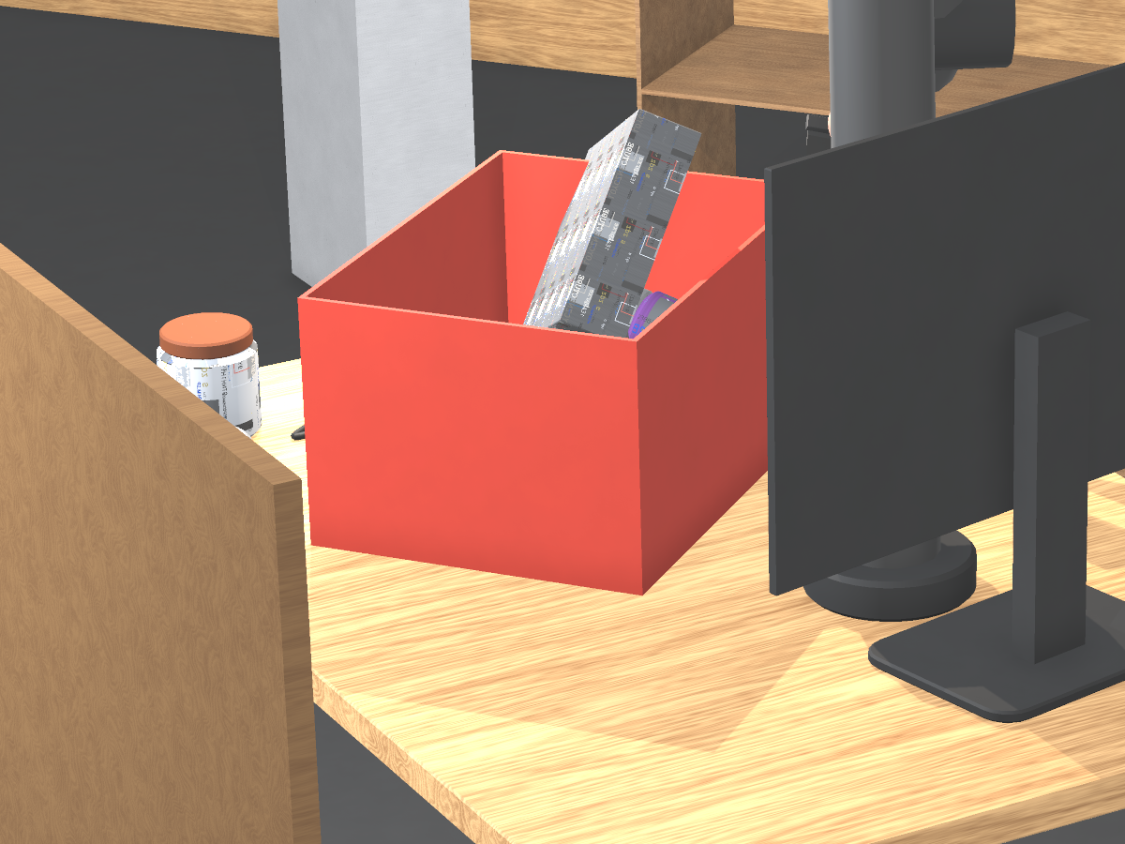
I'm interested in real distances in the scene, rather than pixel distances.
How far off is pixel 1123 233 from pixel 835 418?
0.30 meters

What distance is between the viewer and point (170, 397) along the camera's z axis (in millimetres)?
3019

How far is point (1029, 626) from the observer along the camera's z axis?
3.46m

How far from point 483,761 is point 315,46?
10.842ft

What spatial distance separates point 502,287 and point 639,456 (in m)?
0.48

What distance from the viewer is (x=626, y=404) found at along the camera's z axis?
3572mm

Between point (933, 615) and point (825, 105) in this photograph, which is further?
point (825, 105)

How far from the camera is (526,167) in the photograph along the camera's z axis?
3.99 meters

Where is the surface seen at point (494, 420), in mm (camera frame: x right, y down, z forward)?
(-55, -1, 3627)

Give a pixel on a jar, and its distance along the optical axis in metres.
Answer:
(216, 364), 3.917 metres

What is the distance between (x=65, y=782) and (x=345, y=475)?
0.45m

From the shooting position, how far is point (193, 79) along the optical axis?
773.6cm

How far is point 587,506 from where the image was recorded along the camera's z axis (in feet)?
11.88

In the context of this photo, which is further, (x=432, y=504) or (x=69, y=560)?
(x=432, y=504)

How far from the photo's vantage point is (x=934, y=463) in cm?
337.0

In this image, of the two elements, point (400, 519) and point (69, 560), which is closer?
point (69, 560)

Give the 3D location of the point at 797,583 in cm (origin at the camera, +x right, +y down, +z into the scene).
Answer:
(17.3, 11.9, 331.3)

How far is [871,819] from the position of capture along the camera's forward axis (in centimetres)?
325.2
